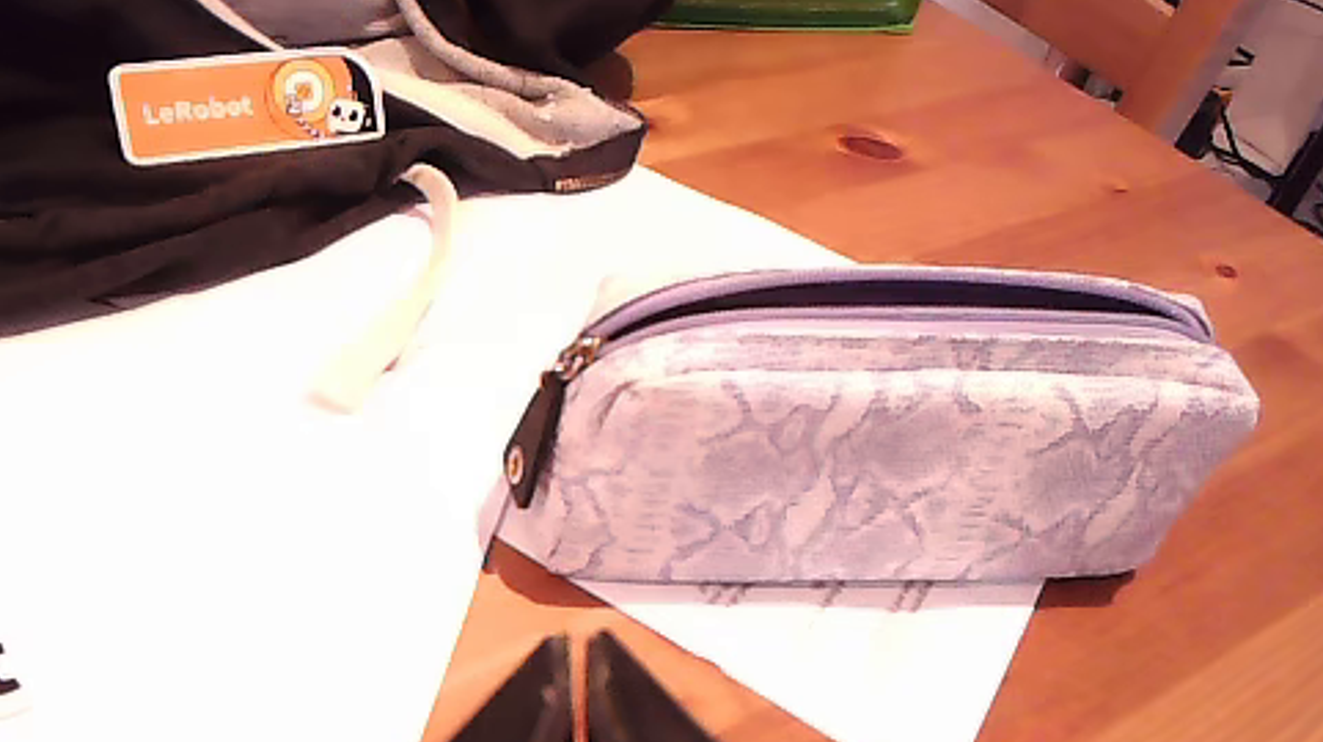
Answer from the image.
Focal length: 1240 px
Depth reading at the zip bag at (892,432) in cm? Round it. Digits only.
=> 31
Longest side of the zip bag at (892,432) — how long in cm? Round it. Digits only.
=> 19
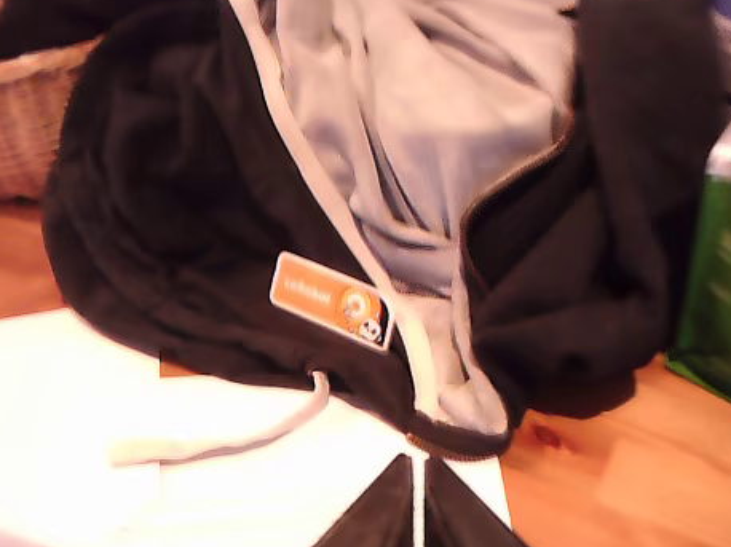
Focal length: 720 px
Depth reading at the orange tag at (329,299) in cm? Round it. Digits only.
=> 47
